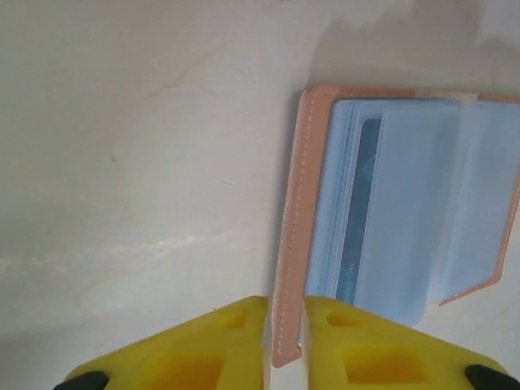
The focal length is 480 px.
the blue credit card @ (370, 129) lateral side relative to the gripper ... right
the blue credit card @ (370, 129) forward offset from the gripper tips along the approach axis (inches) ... 3.3
